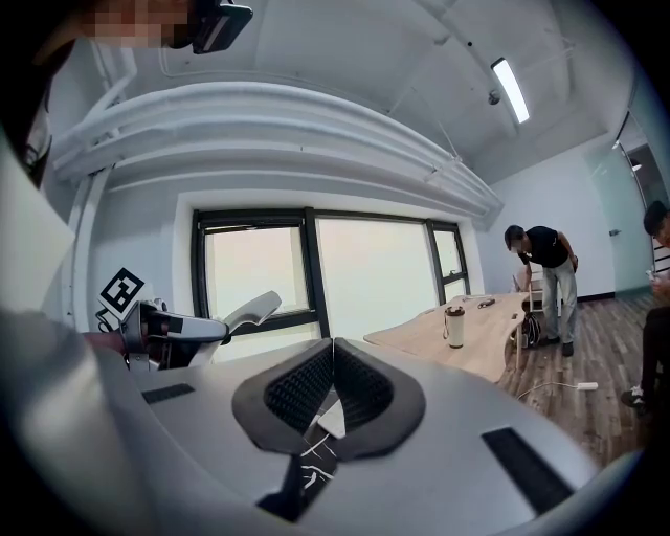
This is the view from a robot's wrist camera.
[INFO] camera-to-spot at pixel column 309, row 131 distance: 777 mm
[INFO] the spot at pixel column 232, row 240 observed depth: 1127 mm
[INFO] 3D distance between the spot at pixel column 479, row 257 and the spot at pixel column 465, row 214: 743 mm
